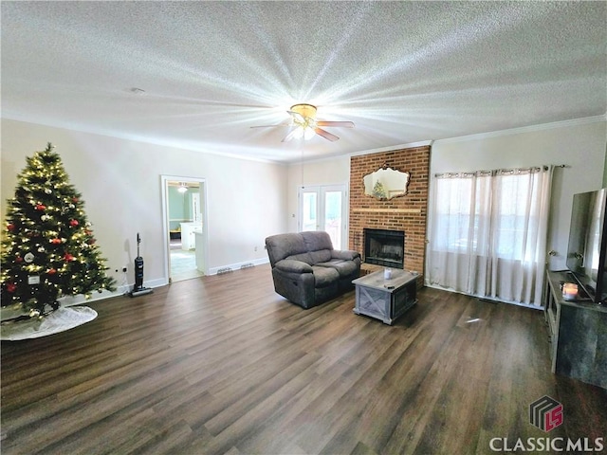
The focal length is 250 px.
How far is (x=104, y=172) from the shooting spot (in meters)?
4.02

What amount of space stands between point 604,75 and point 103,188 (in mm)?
6029

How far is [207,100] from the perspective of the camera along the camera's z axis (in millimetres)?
2705

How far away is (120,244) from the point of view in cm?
425

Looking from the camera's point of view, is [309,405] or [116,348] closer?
[309,405]

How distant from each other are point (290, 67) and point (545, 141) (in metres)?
3.76

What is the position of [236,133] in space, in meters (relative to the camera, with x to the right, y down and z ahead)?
(-1.05, -1.48, 3.98)

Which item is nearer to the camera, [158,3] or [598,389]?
[158,3]

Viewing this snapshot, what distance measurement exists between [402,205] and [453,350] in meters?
2.85

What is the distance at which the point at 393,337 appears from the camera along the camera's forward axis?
2896 millimetres

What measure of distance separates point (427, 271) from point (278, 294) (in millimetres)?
2767

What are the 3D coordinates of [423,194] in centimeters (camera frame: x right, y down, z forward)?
(219, -60, 464)

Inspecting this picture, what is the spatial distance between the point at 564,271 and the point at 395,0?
3.84 meters

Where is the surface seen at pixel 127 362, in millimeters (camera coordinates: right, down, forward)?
(-1683, 1293, 2436)

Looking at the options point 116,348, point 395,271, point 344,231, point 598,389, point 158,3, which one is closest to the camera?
point 158,3

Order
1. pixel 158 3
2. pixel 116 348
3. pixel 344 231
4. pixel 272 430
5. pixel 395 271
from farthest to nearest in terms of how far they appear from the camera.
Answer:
pixel 344 231
pixel 395 271
pixel 116 348
pixel 272 430
pixel 158 3

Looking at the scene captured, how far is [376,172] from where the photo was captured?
5.25 m

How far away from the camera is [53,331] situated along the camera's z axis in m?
2.99

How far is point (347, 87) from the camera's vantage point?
2.41m

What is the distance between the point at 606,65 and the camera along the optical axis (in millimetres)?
1985

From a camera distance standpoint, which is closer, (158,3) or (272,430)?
(158,3)

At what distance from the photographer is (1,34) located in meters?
1.67

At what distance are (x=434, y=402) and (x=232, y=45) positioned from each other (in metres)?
3.02
